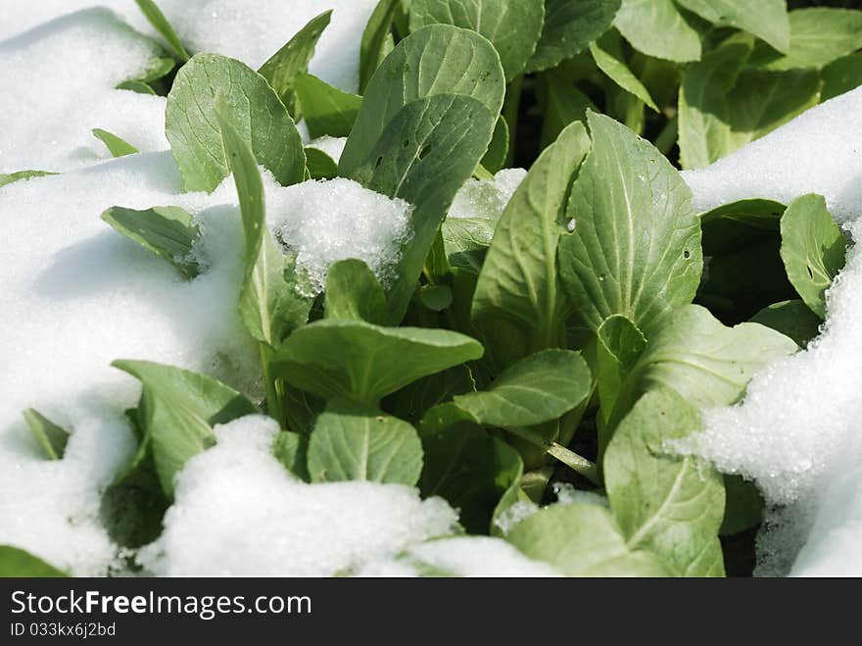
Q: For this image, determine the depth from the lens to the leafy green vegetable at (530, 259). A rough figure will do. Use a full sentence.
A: Seen from the camera, the leafy green vegetable at (530, 259) lies at a depth of 56 centimetres.
